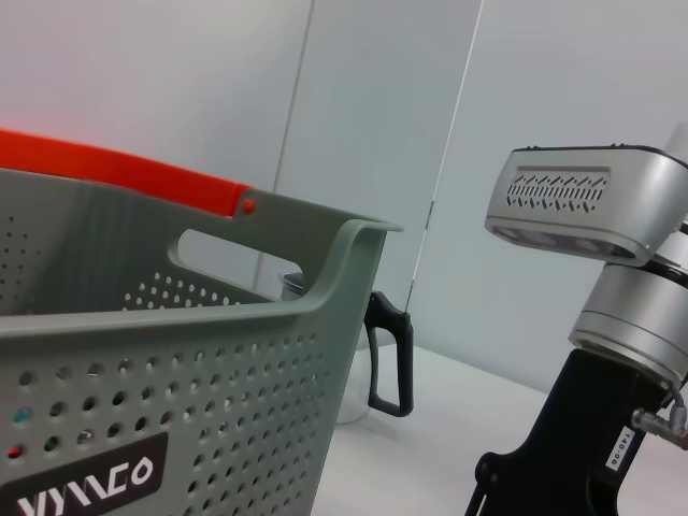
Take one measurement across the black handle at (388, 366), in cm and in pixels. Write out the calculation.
Actual span: about 10.2 cm
Edges: (388, 300), (389, 414)
Span in the image = sqrt((389 - 388)^2 + (414 - 300)^2) = 114 px
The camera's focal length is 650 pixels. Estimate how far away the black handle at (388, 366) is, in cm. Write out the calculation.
Depth = focal length * actual span / span in the image = 650 * 10.2 / 114 = 58.2 cm
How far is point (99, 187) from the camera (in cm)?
44.9
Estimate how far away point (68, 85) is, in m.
0.434
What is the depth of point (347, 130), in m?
0.706
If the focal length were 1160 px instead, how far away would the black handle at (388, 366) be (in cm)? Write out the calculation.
Depth = focal length * actual span / span in the image = 1160 * 10.2 / 114 = 103.8 cm
